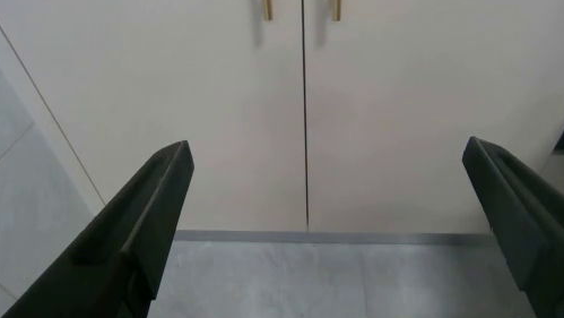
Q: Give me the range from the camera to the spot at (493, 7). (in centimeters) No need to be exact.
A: 44 cm
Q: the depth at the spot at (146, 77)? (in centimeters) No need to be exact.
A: 56 cm
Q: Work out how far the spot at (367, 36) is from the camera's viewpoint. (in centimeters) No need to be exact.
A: 48 cm
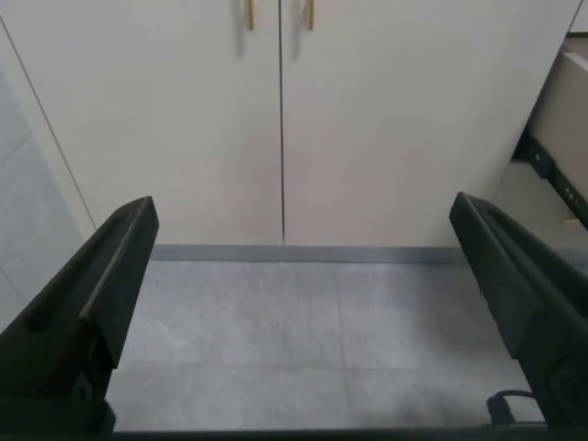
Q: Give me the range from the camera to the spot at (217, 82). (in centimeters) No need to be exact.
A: 64 cm
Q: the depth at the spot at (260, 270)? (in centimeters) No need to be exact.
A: 100 cm
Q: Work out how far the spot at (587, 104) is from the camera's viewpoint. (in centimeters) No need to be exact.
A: 58 cm
